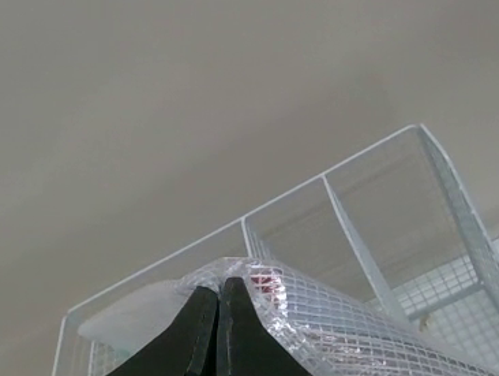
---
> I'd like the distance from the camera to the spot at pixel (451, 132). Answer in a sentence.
The spot at pixel (451, 132) sits about 0.562 m away.
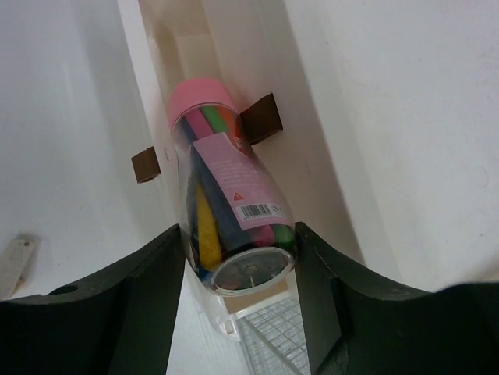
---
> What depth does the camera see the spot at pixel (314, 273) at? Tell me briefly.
Estimated at 0.096 m.
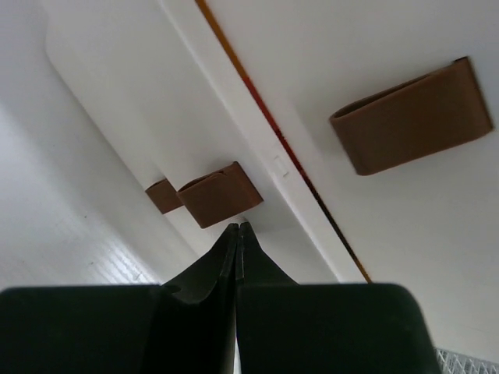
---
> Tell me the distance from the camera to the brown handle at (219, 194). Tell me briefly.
Roughly 0.130 m.
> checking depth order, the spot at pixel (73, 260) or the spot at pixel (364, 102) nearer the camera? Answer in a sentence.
I'd say the spot at pixel (364, 102).
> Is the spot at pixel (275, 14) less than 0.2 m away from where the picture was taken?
Yes
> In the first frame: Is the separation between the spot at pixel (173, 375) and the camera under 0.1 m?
Yes
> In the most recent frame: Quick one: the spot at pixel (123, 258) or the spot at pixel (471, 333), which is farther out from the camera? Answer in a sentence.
The spot at pixel (123, 258) sits farther back.
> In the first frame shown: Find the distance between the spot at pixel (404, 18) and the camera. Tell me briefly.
Close to 0.484 m.
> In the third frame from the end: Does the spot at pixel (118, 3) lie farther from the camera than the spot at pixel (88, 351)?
No
